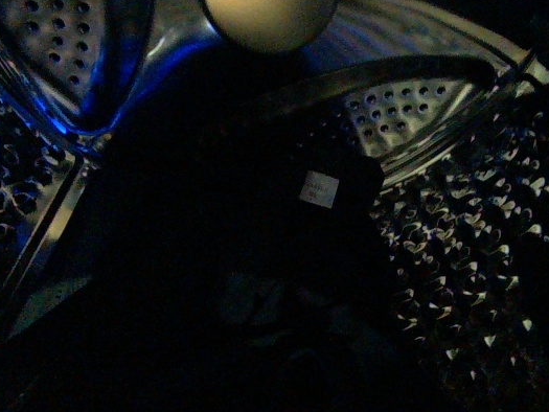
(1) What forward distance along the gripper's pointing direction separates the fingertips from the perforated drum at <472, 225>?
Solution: about 0.23 m
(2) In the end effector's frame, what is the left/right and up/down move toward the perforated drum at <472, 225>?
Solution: right by 0.15 m, down by 0.17 m
